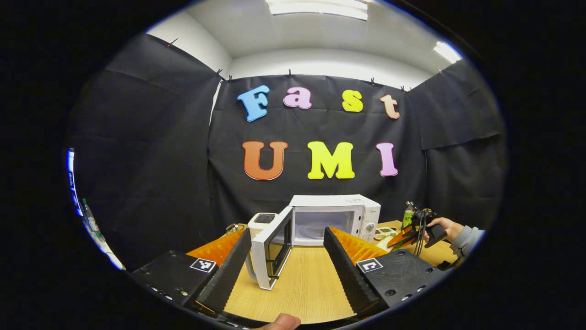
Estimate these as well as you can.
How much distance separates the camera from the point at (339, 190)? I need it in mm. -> About 1028 millimetres.
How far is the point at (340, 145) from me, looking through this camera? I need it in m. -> About 1.068 metres.
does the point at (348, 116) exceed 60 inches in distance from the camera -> No.
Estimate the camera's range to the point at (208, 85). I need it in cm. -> About 87.9 centimetres.
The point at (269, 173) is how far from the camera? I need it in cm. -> About 103.2 centimetres.
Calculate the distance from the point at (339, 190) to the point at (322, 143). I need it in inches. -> About 16.5 inches.
